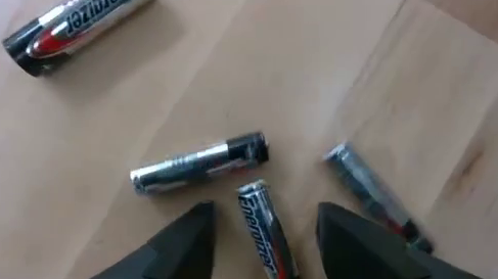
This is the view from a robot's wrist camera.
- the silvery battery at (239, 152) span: 0.037 meters
